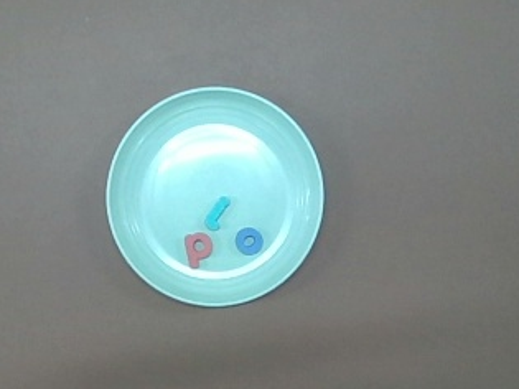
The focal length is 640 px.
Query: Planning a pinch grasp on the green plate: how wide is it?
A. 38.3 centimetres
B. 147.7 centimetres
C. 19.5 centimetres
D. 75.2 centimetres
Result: C
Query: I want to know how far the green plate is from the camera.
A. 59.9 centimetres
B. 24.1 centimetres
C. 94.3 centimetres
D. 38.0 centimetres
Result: A
